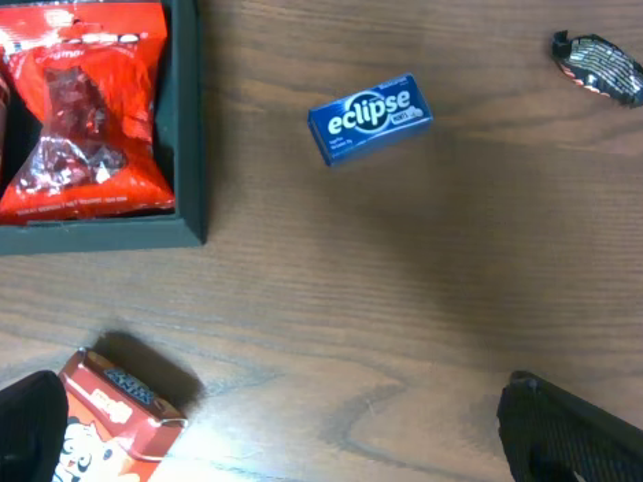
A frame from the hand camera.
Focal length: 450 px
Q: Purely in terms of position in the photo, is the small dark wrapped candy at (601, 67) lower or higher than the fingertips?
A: Higher
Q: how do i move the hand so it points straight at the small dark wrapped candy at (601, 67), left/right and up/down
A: 0.227 m to the right and 0.055 m up
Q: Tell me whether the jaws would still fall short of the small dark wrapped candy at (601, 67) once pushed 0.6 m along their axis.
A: No
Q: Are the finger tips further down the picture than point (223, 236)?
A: Yes
